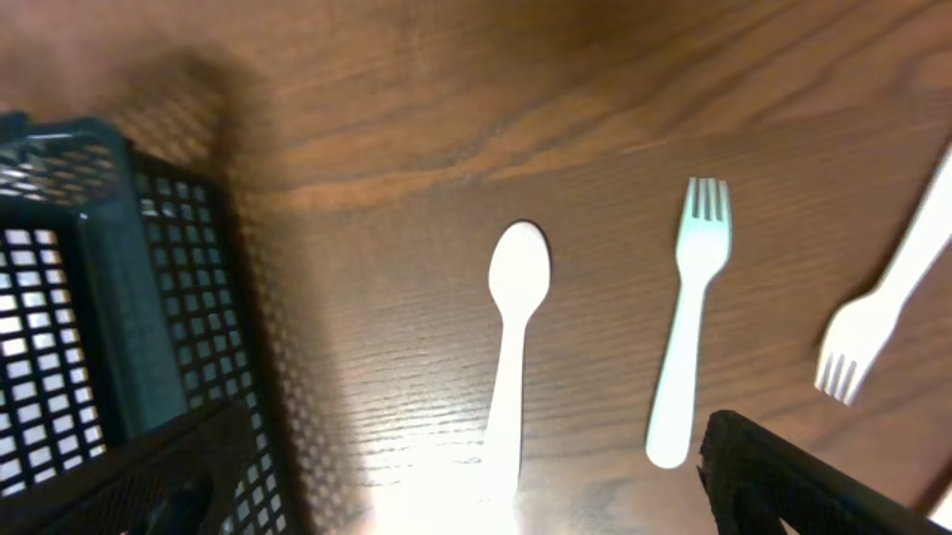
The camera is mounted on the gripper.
- To put the basket at pixel [127, 333] dead centre, is aiming the camera a bit more to the right the correct fix?
- No.
- Cropping away the half of the image with the part of the basket at pixel [127, 333], which half would be kept, right or left?
- Right.
